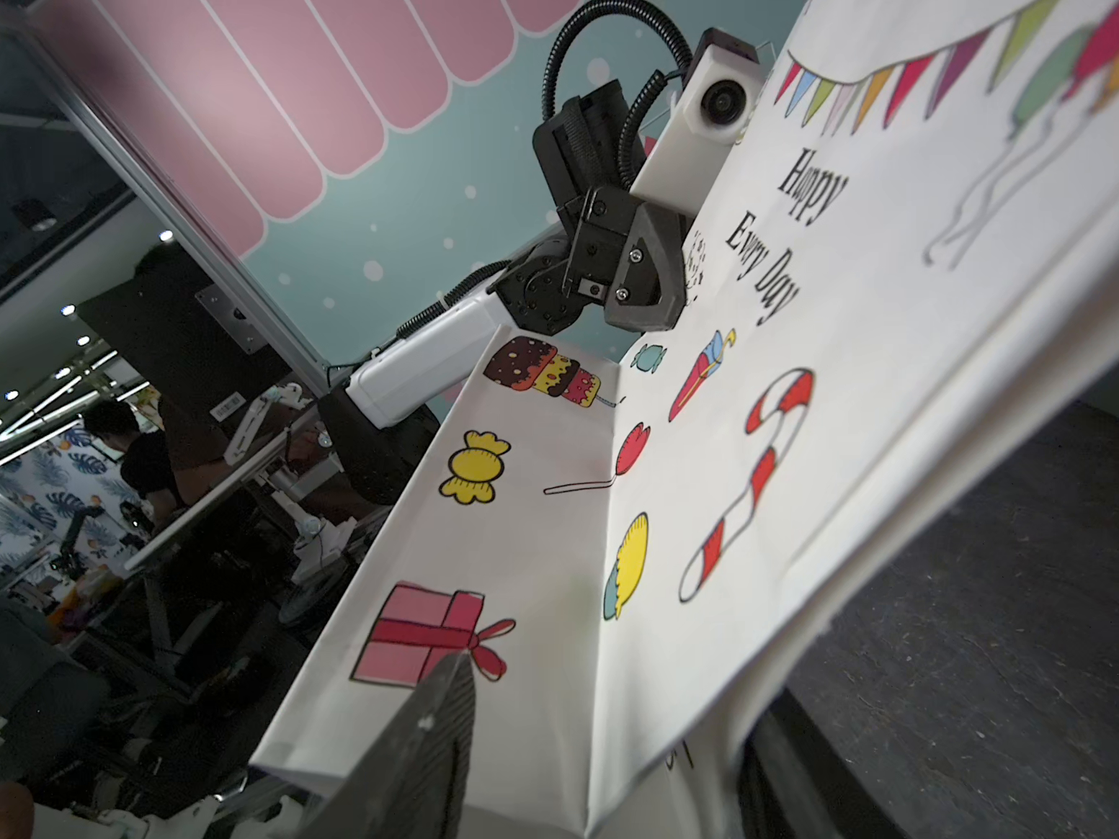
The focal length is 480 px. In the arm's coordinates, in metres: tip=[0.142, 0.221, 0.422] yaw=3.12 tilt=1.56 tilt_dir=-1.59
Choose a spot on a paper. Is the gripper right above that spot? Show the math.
Paper: at (1089, 83)
Spot straight below the gripper: (632, 733)
Offset right in the picture ≈ 0.098 m
Offset up in the picture ≈ 0.006 m
Picture right, in the arm's axes = (cos(yaw), sin(yaw)) = (cos(3.12), sin(3.12)) = (-1.000, 0.022)
Picture up, in the arm's axes = (-sin(yaw), cos(yaw)) = (-0.022, -1.000)
Move = offset right × picture right + offset up × picture up = 0.098 × (-1.000, 0.022) + 0.006 × (-0.022, -1.000) = (-0.098, -0.004) m
New position = tip + move = (0.142, 0.221) + (-0.098, -0.004) = (0.044, 0.217) m
Distance to move = √((-0.098)² + (-0.004)²) = 0.098 m
Lined up (within 0.02 m)? 0.098 ≥ 0.02, so no
